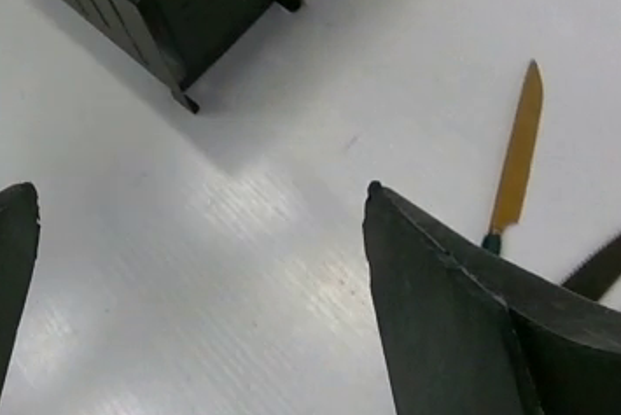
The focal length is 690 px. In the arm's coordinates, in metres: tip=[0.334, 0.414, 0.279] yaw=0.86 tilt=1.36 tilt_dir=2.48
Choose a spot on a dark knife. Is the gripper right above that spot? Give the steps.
Dark knife: at (606, 265)
Where the gripper would land: (314, 366)
Error right in the image ~ 0.160 m
Error up in the image ~ 0.047 m
Image right, in the arm's axes = (cos(yaw), sin(yaw)) = (cos(0.86), sin(0.86)) = (0.652, 0.758)
Image up, in the arm's axes = (-sin(yaw), cos(yaw)) = (-0.758, 0.652)
Move = error right * image right + error up * image up = 0.160 * (0.652, 0.758) + 0.047 * (-0.758, 0.652) = (0.069, 0.152) m
Goal = tip + move = (0.334, 0.414) + (0.069, 0.152) = (0.403, 0.566) m
Distance to move = sqrt(0.069**2 + 0.152**2) = 0.167 m
Lined up (within 0.02 m)? 0.167 >= 0.02, so no
